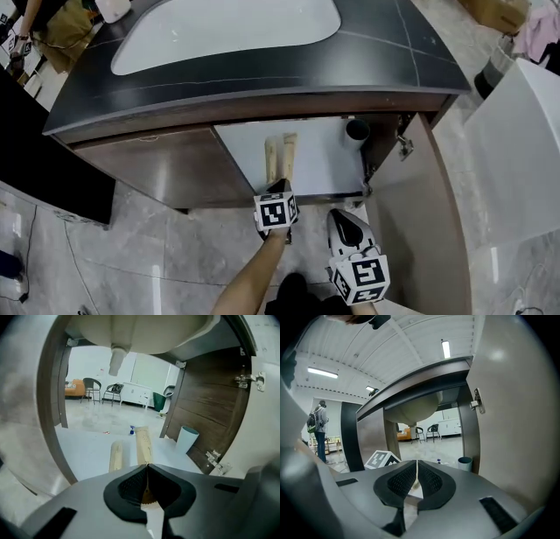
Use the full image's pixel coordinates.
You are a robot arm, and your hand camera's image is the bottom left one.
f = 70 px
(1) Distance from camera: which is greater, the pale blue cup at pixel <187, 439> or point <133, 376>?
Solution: point <133, 376>
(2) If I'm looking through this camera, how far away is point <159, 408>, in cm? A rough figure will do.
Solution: approx. 274 cm
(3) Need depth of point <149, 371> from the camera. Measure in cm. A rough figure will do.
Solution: approx. 267 cm
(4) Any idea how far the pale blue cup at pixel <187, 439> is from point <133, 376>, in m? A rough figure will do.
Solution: approx. 3.15 m
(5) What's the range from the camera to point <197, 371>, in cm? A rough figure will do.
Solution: approx. 28 cm
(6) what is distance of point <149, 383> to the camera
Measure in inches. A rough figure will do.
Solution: approx. 113 in
